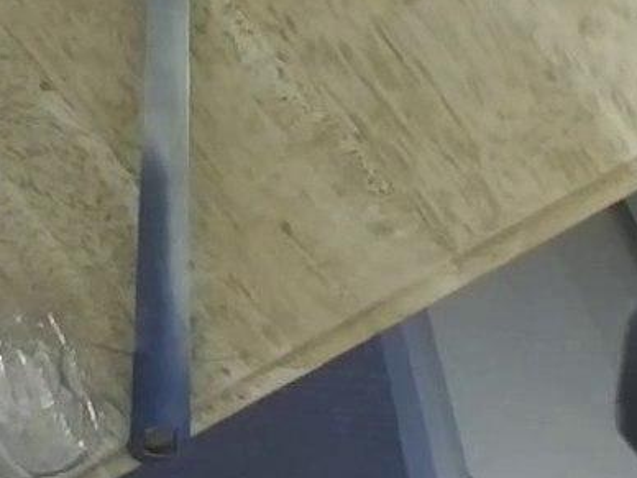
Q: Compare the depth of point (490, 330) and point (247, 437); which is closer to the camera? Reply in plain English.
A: Point (490, 330) is closest.
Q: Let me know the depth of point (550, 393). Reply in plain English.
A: The depth is 746 mm.
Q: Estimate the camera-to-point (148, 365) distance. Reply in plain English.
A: Around 424 mm.
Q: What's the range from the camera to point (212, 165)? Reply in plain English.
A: The depth is 401 mm.
